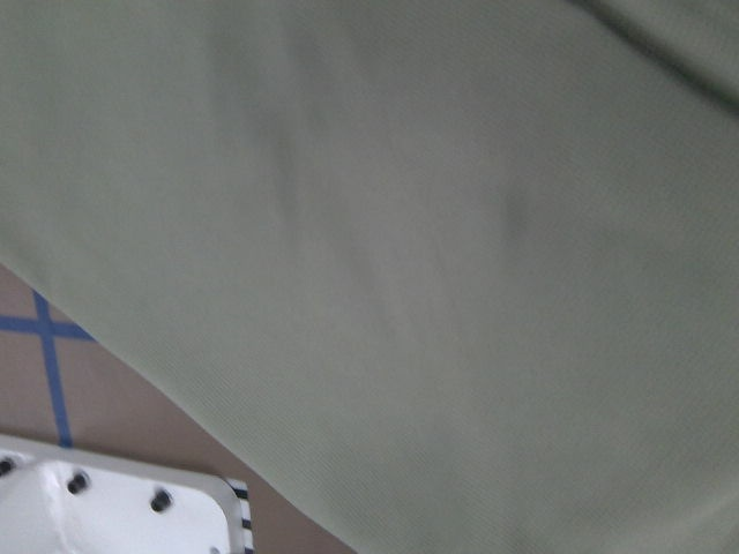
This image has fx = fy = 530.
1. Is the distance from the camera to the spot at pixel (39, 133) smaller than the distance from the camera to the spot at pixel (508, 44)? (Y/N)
N.
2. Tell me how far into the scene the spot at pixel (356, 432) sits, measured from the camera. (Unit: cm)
27.3
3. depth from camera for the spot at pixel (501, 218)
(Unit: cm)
22.8
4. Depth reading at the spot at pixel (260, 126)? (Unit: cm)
24.9
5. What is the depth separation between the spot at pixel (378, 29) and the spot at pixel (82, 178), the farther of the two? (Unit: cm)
6.1
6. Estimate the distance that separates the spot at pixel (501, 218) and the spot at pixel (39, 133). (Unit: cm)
24.3
